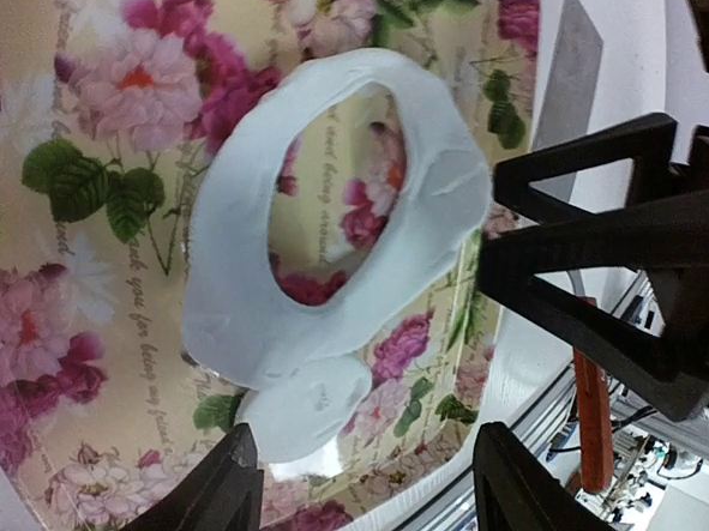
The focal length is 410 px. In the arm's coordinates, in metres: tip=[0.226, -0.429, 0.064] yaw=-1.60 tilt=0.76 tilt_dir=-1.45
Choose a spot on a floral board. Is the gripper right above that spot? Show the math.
Floral board: at (137, 58)
Going straight down, the gripper lands at: (286, 370)
Error right in the picture ≈ -0.028 m
Error up in the picture ≈ 0.094 m
Picture right, in the arm's axes = (cos(yaw), sin(yaw)) = (cos(-1.60), sin(-1.60)) = (-0.029, -1.000)
Picture up, in the arm's axes = (-sin(yaw), cos(yaw)) = (1.000, -0.029)
Move = error right · picture right + error up · picture up = -0.028 · (-0.029, -1.000) + 0.094 · (1.000, -0.029) = (0.095, 0.025) m
Goal = tip + move = (0.226, -0.429) + (0.095, 0.025) = (0.321, -0.404) m
Length of the move = √(0.095² + 0.025²) = 0.098 m
Lined up (within 0.02 m)? 0.098 ≥ 0.02, so no
